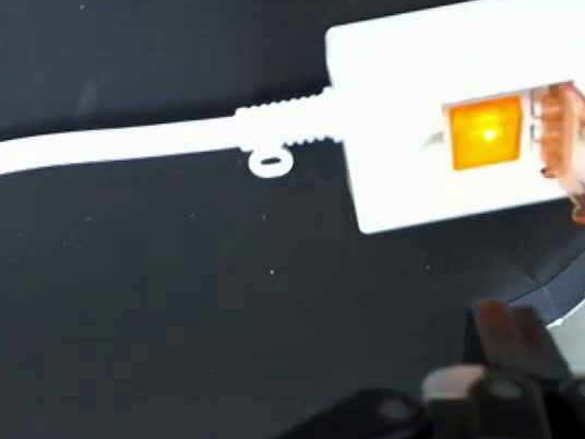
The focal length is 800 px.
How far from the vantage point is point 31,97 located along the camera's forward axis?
247 mm

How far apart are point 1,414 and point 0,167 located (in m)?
0.129

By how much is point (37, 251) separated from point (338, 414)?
0.190m

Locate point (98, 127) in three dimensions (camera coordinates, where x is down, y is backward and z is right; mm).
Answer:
(-28, -254, -59)

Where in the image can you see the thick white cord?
(20, 158)

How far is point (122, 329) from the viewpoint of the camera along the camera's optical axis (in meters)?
0.308

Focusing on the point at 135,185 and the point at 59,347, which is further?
the point at 59,347

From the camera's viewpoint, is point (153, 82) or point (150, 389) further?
point (150, 389)

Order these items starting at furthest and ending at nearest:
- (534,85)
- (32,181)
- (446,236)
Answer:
(446,236)
(32,181)
(534,85)

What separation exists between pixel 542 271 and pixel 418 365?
2.63 inches

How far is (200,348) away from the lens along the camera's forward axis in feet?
1.039

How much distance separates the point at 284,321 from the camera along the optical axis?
310mm

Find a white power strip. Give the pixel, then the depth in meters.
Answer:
[402,58], 0.222 meters

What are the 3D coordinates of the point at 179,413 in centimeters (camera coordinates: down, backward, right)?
(8.2, -34.0, -4.8)

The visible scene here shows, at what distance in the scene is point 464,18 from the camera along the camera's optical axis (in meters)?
0.229

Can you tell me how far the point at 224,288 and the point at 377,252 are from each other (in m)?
0.058

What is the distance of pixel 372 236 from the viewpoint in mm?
287

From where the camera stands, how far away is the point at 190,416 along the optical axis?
0.342 metres

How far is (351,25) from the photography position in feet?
0.777

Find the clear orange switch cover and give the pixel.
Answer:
(582, 150)
